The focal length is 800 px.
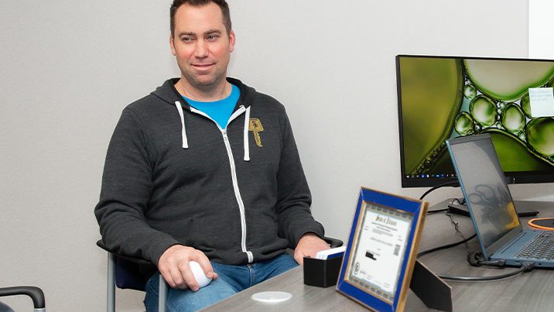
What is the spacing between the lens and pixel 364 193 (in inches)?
55.9

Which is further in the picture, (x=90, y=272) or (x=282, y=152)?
(x=90, y=272)

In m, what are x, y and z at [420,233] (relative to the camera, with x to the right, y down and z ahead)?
(0.22, 0.12, 1.22)

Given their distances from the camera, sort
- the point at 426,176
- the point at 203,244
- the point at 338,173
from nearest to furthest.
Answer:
1. the point at 426,176
2. the point at 203,244
3. the point at 338,173

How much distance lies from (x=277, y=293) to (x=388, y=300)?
253 mm

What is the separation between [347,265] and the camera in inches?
56.7

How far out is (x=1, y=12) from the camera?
3.38 meters

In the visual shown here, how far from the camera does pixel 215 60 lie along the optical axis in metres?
2.47

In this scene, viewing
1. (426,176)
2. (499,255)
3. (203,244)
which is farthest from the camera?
(203,244)

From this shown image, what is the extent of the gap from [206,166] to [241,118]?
20 centimetres

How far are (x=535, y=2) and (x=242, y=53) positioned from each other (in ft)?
3.49

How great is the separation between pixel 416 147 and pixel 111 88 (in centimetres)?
155

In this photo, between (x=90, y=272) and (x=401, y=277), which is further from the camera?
(x=90, y=272)

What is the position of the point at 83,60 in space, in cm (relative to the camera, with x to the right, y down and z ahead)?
(-75, -38, 324)

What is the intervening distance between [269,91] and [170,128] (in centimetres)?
57

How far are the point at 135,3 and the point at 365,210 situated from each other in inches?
77.9

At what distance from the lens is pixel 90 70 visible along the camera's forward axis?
3.23 metres

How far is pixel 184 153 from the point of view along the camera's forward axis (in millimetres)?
2470

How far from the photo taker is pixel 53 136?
3.33 meters

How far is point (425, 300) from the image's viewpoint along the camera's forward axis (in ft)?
4.35

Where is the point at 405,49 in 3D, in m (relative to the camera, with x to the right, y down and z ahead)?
(0.44, -0.37, 2.73)

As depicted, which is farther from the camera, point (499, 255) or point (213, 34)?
point (213, 34)

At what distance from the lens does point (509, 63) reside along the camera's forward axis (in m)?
2.23
